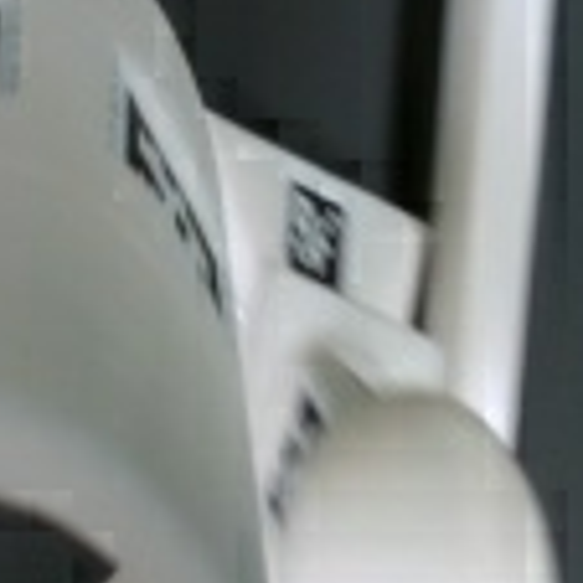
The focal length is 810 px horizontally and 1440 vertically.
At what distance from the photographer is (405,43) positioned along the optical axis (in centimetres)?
29.5

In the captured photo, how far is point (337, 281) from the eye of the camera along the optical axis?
0.921 feet

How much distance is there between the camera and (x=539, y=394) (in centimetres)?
32.8

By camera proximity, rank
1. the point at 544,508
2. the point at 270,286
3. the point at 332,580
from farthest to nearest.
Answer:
1. the point at 544,508
2. the point at 270,286
3. the point at 332,580

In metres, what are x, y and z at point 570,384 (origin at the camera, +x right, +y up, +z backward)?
(0.107, -0.020, -0.331)

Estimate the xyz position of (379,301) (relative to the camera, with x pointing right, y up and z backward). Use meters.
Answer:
(0.030, -0.002, -0.286)

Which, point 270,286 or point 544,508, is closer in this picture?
point 270,286

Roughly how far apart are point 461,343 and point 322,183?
0.183 feet

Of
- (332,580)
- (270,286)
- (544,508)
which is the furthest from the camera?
(544,508)

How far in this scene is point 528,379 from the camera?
32.6 centimetres

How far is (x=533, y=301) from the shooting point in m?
0.322

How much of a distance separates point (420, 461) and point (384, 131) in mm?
132

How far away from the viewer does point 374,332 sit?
0.218 m

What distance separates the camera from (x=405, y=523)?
17.2cm

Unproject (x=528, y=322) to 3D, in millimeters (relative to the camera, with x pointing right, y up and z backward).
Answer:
(90, -7, -323)

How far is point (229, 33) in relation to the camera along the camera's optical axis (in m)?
0.278

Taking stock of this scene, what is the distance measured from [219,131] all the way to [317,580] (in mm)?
120

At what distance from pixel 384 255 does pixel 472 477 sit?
0.389ft

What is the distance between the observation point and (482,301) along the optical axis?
0.916 ft

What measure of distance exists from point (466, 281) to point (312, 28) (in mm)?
71

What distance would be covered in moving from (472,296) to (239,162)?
0.081m

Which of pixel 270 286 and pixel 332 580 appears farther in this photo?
pixel 270 286
